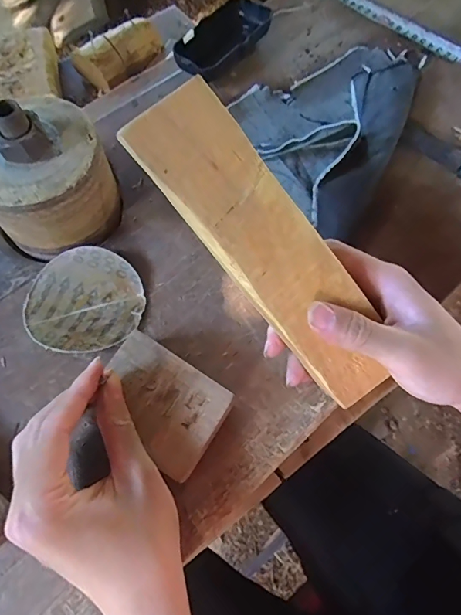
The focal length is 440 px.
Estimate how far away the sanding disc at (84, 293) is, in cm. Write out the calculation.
Endpoints: (23, 303), (146, 302)
Actual span ≈ 9.6 cm
Apparent span = √((146 - 23)² + (303 - 302)²) = 123 px
Distance from the camera = focal length × actual span / apparent span = 440 × 9.6 / 123 = 34.3 cm
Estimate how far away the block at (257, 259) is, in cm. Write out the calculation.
Endpoints: (158, 102), (382, 383)
Actual span ≈ 20.5 cm
Apparent span = √((382 - 158)² + (383 - 102)²) = 359 px
Distance from the camera = focal length × actual span / apparent span = 440 × 20.5 / 359 = 25.1 cm
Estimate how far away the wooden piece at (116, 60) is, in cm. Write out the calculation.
Endpoints: (82, 75), (156, 29)
Actual span ≈ 11.4 cm
Apparent span = √((156 - 82)² + (75 - 29)²) = 87 px
Distance from the camera = focal length × actual span / apparent span = 440 × 11.4 / 87 = 57.7 cm
